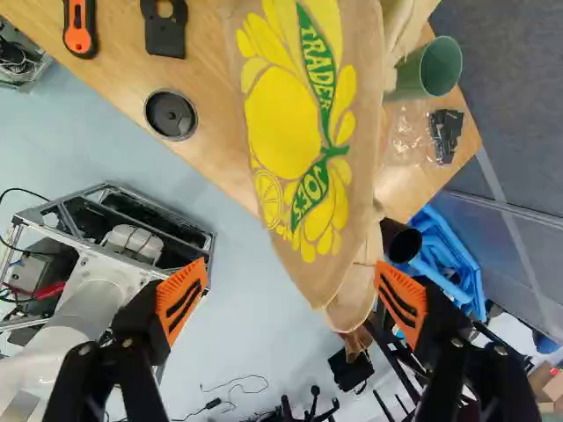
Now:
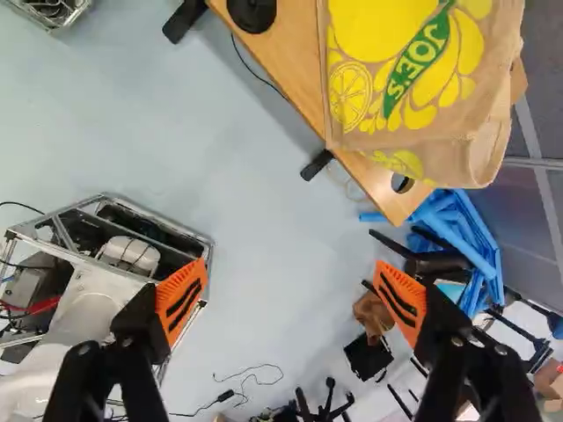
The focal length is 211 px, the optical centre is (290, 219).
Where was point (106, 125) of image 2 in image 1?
[82, 167]
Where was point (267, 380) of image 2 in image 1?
[253, 389]
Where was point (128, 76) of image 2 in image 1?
[99, 120]
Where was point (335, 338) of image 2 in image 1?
[320, 349]
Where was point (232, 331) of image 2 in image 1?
[216, 347]
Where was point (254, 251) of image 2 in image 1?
[234, 275]
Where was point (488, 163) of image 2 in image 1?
[363, 303]
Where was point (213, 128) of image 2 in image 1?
[186, 164]
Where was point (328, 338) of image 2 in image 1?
[311, 350]
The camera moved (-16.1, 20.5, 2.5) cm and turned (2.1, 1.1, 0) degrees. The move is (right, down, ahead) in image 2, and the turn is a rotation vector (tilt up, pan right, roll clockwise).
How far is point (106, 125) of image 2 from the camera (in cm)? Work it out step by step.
In image 1: (82, 167)
Lens distortion: small
Corrected for the turn = (82, 167) rotated by (-2.1, -1.1, 0) degrees = (76, 174)
Shift in y = 174 - 125 = 49 px
Pixels from centre = 174 - 219 = -45 px
Depth = (focal length * move down - pixels from centre * move ahead) / shift = (211 * 20.5 - (-45) * 2.5) / 49 = (4325.5 - (-112.5)) / 49 = 4438 / 49 = 90.6 cm
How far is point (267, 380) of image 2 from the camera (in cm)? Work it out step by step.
In image 1: (253, 389)
Lens distortion: small
Corrected for the turn = (253, 389) rotated by (-2.1, -1.1, 0) degrees = (248, 403)
Shift in y = 403 - 380 = 23 px
Pixels from centre = 403 - 219 = 184 px
Depth = (focal length * move down - pixels from centre * move ahead) / shift = (211 * 20.5 - 184 * 2.5) / 23 = (4325.5 - 460) / 23 = 3865.5 / 23 = 168.1 cm
